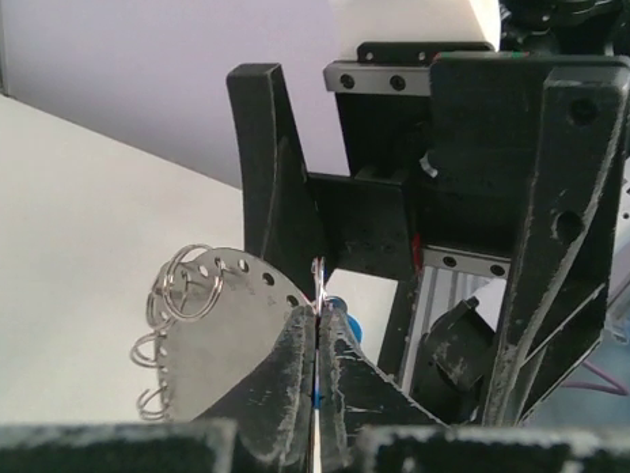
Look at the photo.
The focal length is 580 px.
Which is nearer to the camera, would you say: the surface at (174, 40) or the surface at (163, 298)? the surface at (163, 298)
I'd like to know the distance between the surface at (163, 298) and the surface at (198, 235). Use inches. About 23.4 in apart.
Please tell me the depth of the surface at (175, 38) as seen from the camera. Use inches. Around 32.5 in.
For the surface at (253, 136) and the surface at (298, 411), whose distance to the camera is larger? The surface at (253, 136).
